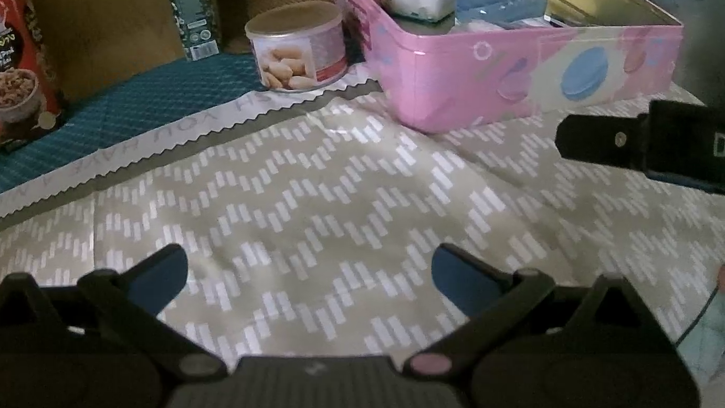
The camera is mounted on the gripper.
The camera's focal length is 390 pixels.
Suppose you stand behind the camera facing the same way. Which shoulder, right or left, is the open pink tin at [515, 79] farther from?
left

If a finger tracing straight across the picture must touch the red snack pouch before the blue pack, does it start from the right or left?
left

Which half of the picture would contain the blue pack, left or right, after a flip that keeps the left and right edges where they are?
right

If an object at the centre and the open pink tin at [515, 79] were listed from left to right, would the open pink tin at [515, 79] be listed before or after the centre object?
after

